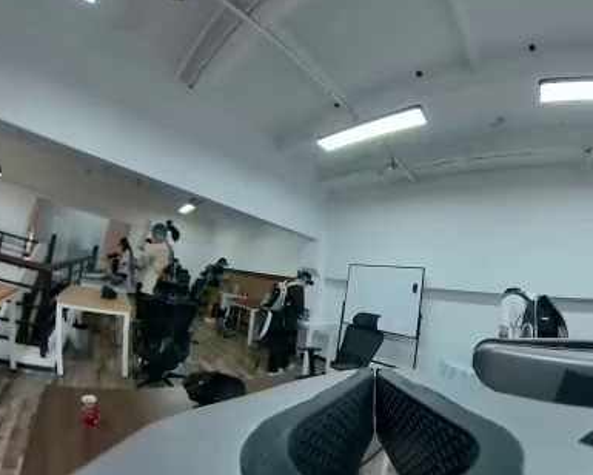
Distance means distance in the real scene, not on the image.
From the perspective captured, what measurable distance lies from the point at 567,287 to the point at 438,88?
8.094 feet

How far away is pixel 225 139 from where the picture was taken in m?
3.027

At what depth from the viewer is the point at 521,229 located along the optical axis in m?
1.773

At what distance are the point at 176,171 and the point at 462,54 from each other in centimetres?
310.2

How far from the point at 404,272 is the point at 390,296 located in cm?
37.4

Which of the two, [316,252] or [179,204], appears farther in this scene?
[179,204]

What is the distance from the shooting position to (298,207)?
3.805 meters

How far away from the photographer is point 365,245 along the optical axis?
3398 mm

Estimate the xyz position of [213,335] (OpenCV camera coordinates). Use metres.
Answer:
(-1.698, 1.858, 4.442)

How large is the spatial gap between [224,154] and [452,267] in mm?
3211

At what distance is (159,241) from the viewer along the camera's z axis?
8.966ft

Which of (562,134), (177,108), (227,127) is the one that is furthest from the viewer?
(227,127)

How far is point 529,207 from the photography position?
68.47 inches

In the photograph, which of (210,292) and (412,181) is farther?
(210,292)

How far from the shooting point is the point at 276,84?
2.497 metres

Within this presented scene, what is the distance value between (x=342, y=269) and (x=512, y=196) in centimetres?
265.5

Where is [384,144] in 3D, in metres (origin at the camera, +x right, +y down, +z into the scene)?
(0.942, -1.086, 2.409)

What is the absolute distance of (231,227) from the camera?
6.648 metres

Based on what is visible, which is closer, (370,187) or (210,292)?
(370,187)

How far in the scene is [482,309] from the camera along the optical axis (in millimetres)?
1950

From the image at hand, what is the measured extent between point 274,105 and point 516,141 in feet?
9.651

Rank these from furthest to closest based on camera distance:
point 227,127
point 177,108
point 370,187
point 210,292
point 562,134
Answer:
point 210,292 → point 370,187 → point 227,127 → point 177,108 → point 562,134

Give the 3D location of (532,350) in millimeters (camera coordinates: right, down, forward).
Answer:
(107, 55, 64)
